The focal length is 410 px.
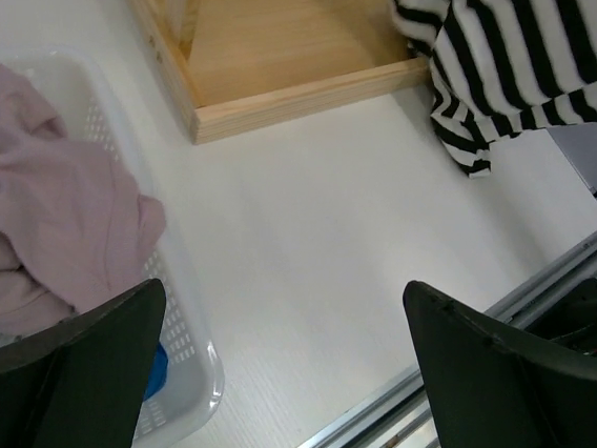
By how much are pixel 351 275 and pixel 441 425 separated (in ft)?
1.236

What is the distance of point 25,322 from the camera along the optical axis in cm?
24.8

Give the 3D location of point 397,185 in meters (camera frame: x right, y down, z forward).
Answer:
(0.136, -0.052, 0.564)

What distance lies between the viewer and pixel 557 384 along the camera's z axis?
6.5 centimetres

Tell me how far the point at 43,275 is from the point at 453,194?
51.9 centimetres

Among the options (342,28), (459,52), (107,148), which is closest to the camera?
(107,148)

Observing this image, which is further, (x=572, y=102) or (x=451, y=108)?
(x=451, y=108)

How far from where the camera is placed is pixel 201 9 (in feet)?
1.829

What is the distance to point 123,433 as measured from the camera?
0.355ft

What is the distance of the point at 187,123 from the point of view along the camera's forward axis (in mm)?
475

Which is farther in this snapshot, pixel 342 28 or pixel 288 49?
pixel 342 28

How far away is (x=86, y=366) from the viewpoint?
0.089m

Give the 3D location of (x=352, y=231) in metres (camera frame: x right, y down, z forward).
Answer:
(0.067, 0.010, 0.511)

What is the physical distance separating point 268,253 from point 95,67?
0.816 ft

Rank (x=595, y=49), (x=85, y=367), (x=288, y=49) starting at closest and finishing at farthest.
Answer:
(x=85, y=367), (x=595, y=49), (x=288, y=49)

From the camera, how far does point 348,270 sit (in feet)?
1.605

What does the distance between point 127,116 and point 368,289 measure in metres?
0.346

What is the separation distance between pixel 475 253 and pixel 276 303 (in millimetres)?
297

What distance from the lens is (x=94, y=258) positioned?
0.883 ft

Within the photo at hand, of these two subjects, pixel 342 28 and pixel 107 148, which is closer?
pixel 107 148

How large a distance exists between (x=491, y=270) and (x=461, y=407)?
1.691 feet

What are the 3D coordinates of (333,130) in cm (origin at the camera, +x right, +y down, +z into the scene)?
(4.8, -12.6, 56.2)

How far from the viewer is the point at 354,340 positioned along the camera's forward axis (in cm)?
45.9
